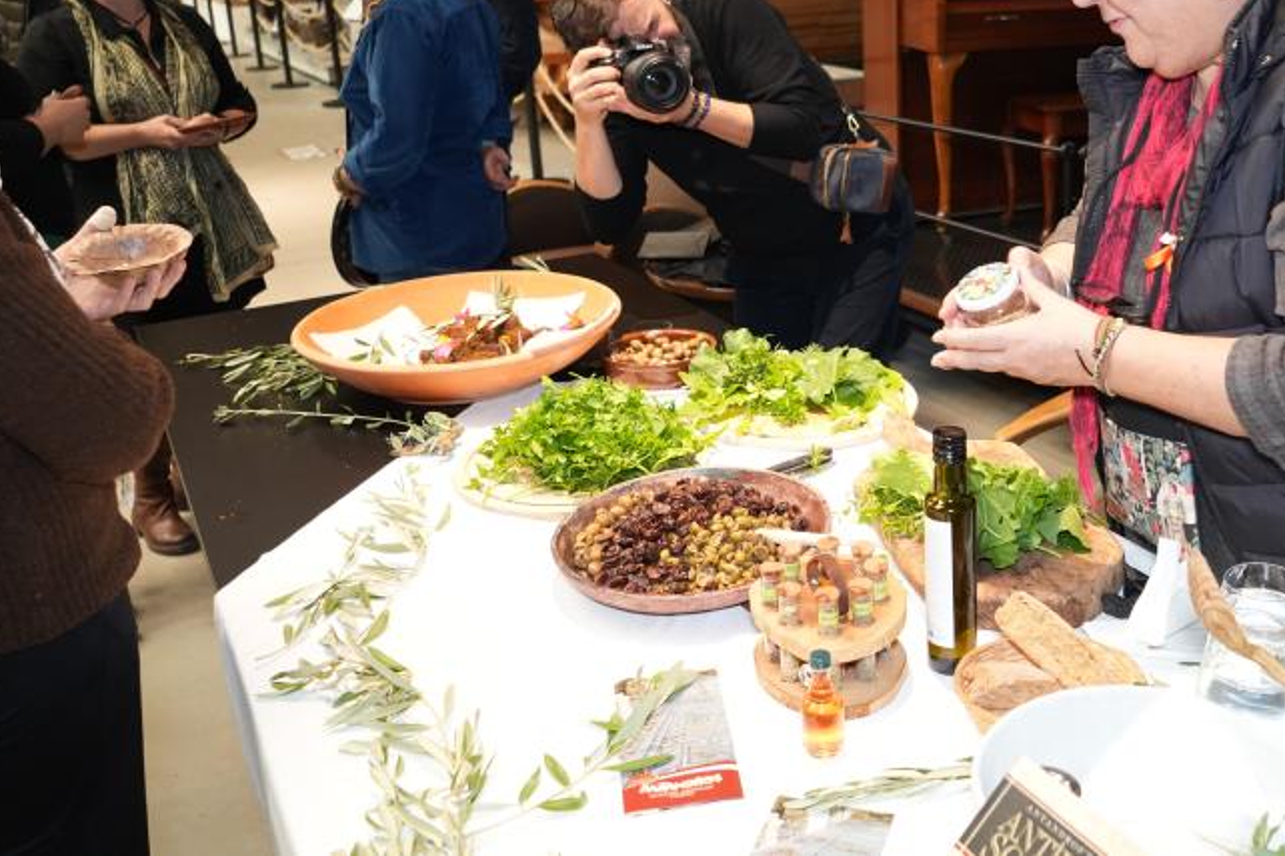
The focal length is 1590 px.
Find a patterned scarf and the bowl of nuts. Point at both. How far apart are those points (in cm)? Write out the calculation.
Patterned scarf: pixel (1135, 209), depth ~ 158.5 cm
Bowl of nuts: pixel (681, 537), depth ~ 148.8 cm
Difference across the image ~ 54.3 cm
Depth difference = 158.5 - 148.8 = 9.7 cm
Distance = sqrt(difference across the image**2 + depth difference**2) = sqrt(54.3**2 + 9.7**2) = 55.2 cm
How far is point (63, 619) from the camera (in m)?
1.383
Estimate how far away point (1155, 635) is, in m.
1.338
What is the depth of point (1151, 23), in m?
1.461
